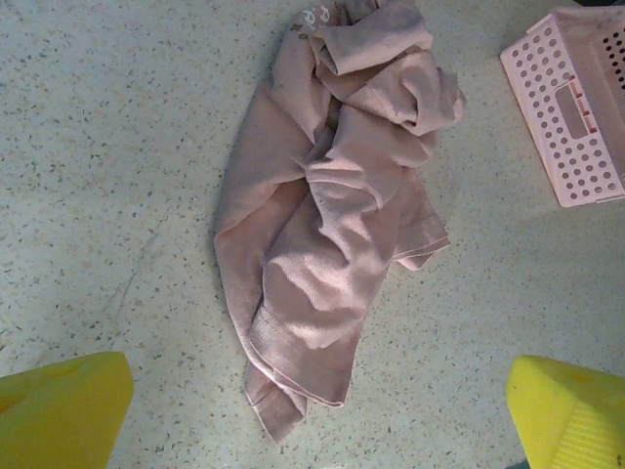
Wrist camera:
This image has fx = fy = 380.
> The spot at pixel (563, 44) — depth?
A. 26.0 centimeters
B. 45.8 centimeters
B
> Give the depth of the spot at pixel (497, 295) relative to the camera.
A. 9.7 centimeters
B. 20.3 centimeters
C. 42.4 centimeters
C
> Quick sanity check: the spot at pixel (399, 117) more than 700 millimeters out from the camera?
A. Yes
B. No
B
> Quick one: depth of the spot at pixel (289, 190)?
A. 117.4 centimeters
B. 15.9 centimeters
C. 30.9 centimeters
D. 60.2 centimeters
C
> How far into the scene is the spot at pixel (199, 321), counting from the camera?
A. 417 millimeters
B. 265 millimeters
B
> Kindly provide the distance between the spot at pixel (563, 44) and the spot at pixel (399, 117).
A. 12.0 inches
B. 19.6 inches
A
